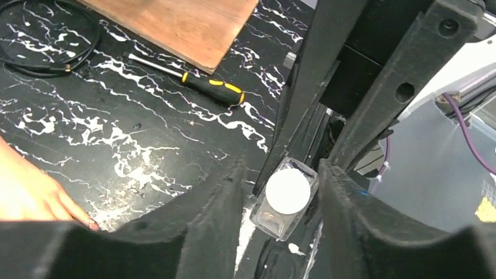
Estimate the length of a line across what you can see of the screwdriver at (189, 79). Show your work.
Real span ~ 20.0 cm
Opposite edges: (127, 57), (244, 99)
Span in the image = sqrt((244 - 127)**2 + (99 - 57)**2) = 124 px
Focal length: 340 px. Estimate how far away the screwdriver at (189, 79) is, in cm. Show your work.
Distance = focal length * real span / span in the image = 340 * 20.0 / 124 = 54.8 cm
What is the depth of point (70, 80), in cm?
48.2
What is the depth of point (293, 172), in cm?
11.9
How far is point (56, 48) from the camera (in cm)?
49.5
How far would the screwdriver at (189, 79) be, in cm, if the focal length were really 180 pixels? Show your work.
Distance = focal length * real span / span in the image = 180 * 20.0 / 124 = 29.0 cm
